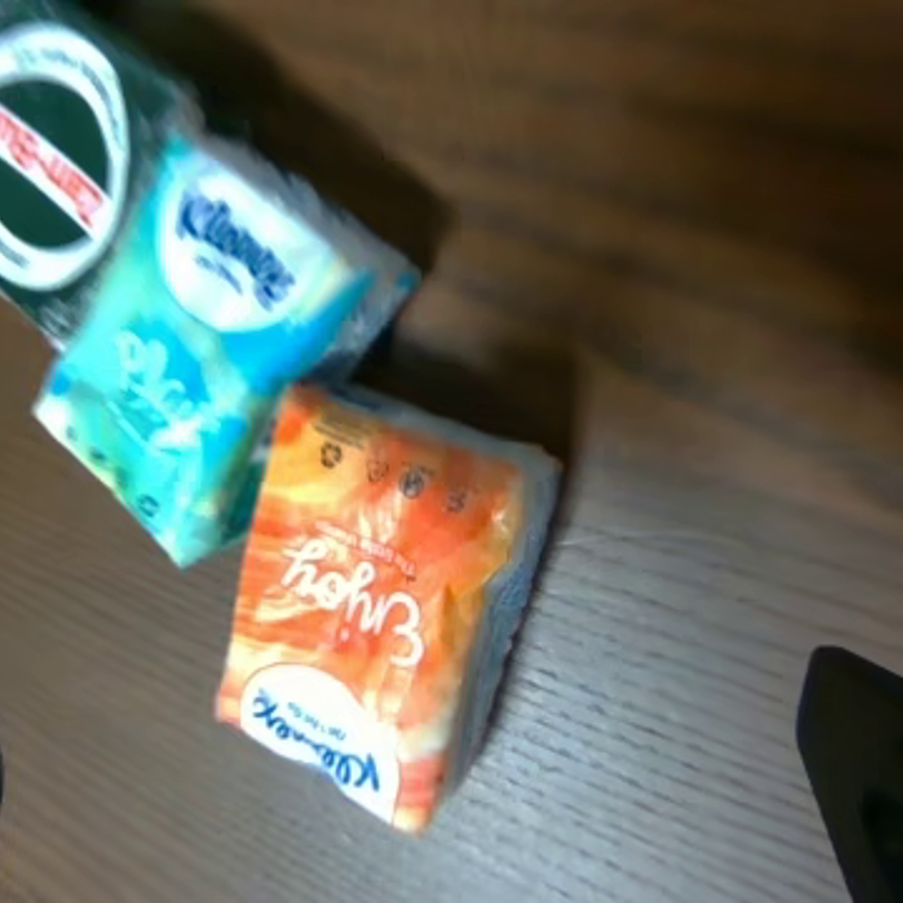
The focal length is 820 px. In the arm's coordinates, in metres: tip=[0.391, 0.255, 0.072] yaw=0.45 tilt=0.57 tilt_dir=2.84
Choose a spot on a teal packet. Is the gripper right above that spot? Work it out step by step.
Teal packet: at (249, 292)
Where the gripper would land: (518, 620)
Offset right in the image ≈ -0.046 m
Offset up in the image ≈ 0.061 m
Image right, in the arm's axes = (cos(yaw), sin(yaw)) = (cos(0.45), sin(0.45)) = (0.900, 0.435)
Image up, in the arm's axes = (-sin(yaw), cos(yaw)) = (-0.435, 0.900)
Move = offset right · image right + offset up · image up = -0.046 · (0.900, 0.435) + 0.061 · (-0.435, 0.900) = (-0.068, 0.035) m
Target = tip + move = (0.391, 0.255) + (-0.068, 0.035) = (0.323, 0.290) m
Length of the move = √((-0.068)² + 0.035²) = 0.076 m
Lined up (within 0.02 m)? 0.076 ≥ 0.02, so no
